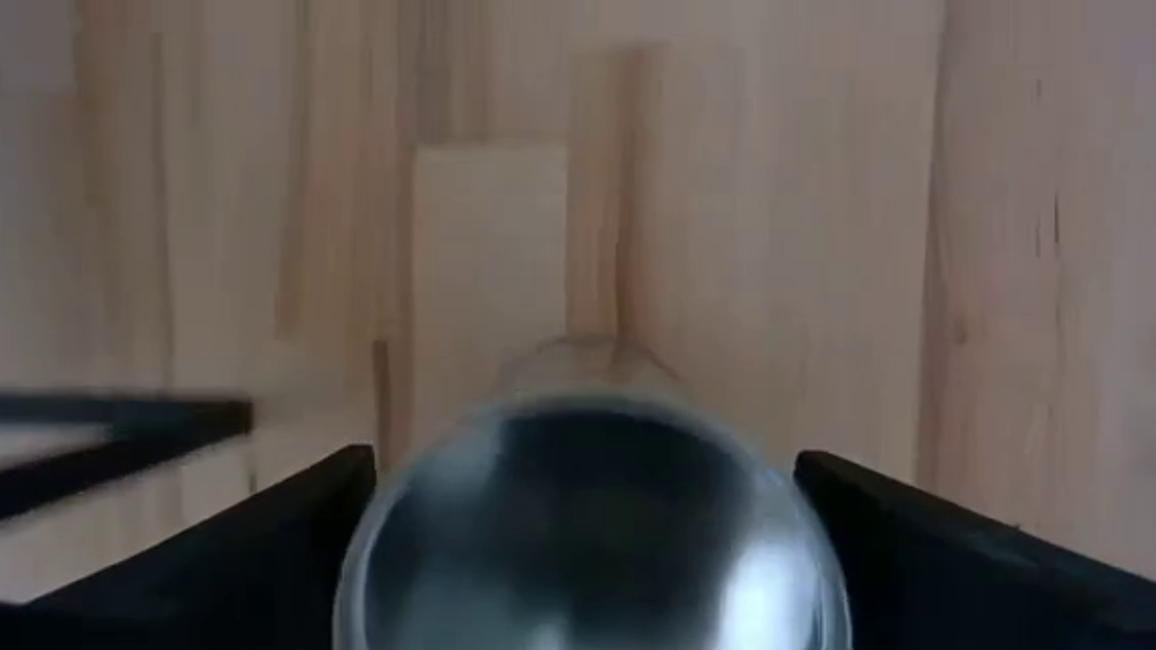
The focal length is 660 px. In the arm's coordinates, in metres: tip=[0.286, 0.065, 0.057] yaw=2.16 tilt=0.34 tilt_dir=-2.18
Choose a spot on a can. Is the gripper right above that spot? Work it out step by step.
Can: pixel (592, 557)
Where the gripper would land: (601, 484)
Error right in the image ≈ 0.001 m
Error up in the image ≈ -0.004 m
Image right, in the arm's axes = (cos(yaw), sin(yaw)) = (cos(2.16), sin(2.16)) = (-0.556, 0.831)
Image up, in the arm's axes = (-sin(yaw), cos(yaw)) = (-0.831, -0.556)
Move = error right × image right + error up × image up = 0.001 × (-0.556, 0.831) + (-0.004) × (-0.831, -0.556) = (0.003, 0.003) m
Target = tip + move = (0.286, 0.065) + (0.003, 0.003) = (0.289, 0.068) m
Distance to move = √(0.003² + 0.003²) = 0.004 m
Lined up (within 0.02 m)? 0.004 < 0.02, so yes
